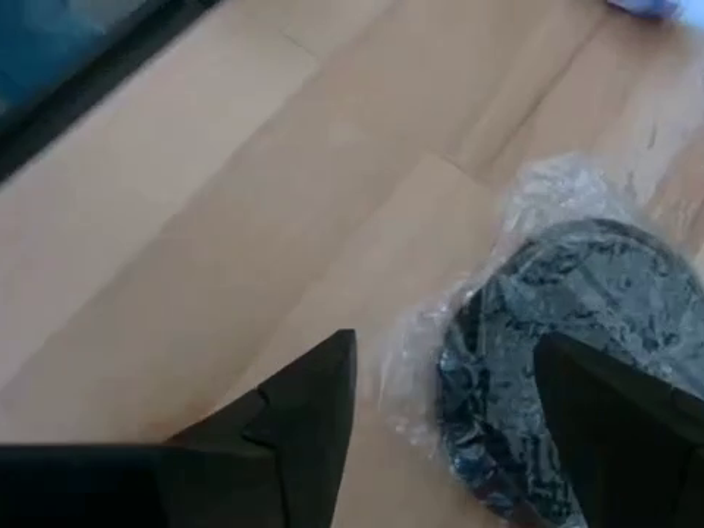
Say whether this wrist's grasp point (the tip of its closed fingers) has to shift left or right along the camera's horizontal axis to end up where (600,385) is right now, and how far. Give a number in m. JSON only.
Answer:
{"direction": "right", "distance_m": 0.019}

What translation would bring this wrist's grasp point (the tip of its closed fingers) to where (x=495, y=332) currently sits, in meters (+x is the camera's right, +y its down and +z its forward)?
(0.019, -0.001, 0.023)

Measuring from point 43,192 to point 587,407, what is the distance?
6.22 inches

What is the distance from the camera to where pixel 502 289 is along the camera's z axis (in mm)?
136

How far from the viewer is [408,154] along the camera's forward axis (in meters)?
0.158

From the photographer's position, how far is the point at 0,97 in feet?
0.538

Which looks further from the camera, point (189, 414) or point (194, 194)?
point (194, 194)

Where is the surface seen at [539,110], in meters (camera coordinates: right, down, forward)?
(0.067, -0.055, 0.165)

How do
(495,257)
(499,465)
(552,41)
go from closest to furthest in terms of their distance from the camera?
(499,465) → (495,257) → (552,41)

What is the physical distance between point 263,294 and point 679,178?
147 millimetres

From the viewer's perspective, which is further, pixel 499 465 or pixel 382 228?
pixel 382 228

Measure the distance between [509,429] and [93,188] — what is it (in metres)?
0.140

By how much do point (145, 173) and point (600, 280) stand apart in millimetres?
142

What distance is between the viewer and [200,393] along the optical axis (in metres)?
0.132

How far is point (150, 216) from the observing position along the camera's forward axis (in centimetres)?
14.9

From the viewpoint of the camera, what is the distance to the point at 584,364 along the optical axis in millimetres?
81

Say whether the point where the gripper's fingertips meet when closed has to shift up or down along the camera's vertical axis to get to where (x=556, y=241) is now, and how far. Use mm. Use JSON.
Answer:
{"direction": "up", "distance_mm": 27}

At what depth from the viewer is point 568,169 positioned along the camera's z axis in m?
0.157

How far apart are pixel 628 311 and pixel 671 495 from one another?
0.279 ft

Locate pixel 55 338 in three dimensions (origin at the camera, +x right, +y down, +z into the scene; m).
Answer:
(-0.080, 0.020, 0.137)

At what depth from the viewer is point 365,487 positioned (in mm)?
125

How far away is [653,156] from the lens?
6.29 inches

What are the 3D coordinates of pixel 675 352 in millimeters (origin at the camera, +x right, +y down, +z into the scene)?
(93, 26, 128)

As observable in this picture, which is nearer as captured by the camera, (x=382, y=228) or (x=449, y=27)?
(x=382, y=228)

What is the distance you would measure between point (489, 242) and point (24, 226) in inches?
5.44

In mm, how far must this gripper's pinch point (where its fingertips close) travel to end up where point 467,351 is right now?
26

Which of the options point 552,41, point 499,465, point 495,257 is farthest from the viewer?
point 552,41
